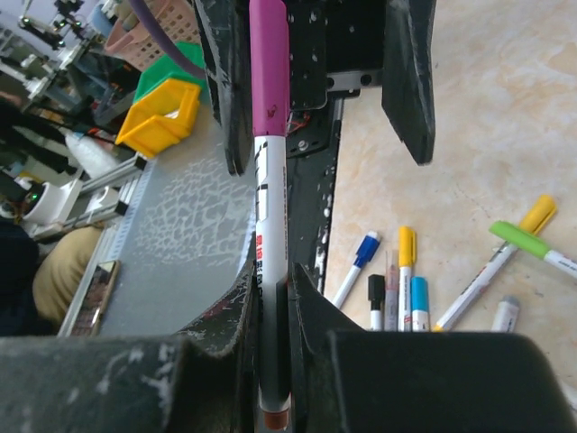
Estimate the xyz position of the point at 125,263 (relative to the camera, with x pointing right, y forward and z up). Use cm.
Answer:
(-30.0, 64.9, -8.2)

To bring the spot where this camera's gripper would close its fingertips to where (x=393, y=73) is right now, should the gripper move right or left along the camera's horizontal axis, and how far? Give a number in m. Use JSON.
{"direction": "right", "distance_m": 0.048}

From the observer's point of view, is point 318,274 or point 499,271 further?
point 318,274

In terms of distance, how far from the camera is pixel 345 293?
1.144ft

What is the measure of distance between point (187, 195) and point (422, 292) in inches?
17.80

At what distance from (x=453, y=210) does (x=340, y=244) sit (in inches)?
4.72

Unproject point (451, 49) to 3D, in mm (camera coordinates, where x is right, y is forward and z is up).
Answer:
(197, 423, 206)

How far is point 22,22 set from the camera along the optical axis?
96.39 inches

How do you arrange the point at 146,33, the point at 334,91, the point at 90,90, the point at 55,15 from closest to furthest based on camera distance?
the point at 334,91
the point at 146,33
the point at 55,15
the point at 90,90

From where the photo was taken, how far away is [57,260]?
2.566 feet

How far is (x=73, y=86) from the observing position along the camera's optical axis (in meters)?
3.005

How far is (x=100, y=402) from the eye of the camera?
0.099 ft

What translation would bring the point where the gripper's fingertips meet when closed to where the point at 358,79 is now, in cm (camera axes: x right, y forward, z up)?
(4.1, 4.0, 9.5)

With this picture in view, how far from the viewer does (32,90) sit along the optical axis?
9.343 feet

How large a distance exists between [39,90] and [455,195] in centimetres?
346.9

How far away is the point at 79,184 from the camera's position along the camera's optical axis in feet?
3.091

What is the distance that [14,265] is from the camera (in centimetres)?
86.6

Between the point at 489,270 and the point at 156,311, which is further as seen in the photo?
the point at 156,311

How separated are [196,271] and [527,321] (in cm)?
40.1

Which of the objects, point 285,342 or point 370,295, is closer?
point 285,342

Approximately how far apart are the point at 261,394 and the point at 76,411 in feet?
0.298

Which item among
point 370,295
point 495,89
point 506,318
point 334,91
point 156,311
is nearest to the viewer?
point 334,91

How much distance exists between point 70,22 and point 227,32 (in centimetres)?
321.1

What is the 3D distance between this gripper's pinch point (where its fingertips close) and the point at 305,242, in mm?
270

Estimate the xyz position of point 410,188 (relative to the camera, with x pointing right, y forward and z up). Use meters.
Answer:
(0.127, 0.367, 0.033)

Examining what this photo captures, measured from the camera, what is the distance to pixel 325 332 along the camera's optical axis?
77 mm

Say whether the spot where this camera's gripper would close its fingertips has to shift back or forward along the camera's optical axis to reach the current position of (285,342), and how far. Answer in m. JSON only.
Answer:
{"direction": "back", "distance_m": 0.036}
